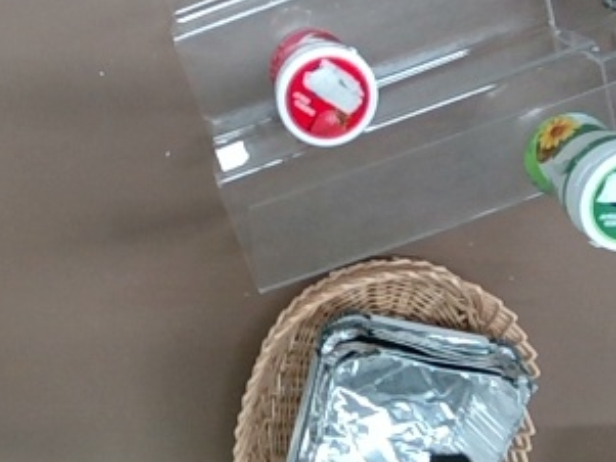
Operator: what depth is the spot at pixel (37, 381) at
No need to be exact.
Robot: The depth is 25 inches.
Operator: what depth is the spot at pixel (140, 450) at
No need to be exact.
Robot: The depth is 27 inches.
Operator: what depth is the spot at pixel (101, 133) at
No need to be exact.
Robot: The depth is 23 inches.
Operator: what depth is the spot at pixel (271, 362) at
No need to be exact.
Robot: The depth is 24 inches.
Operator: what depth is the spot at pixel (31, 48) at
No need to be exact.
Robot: The depth is 22 inches.
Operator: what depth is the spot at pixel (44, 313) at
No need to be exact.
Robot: The depth is 24 inches.
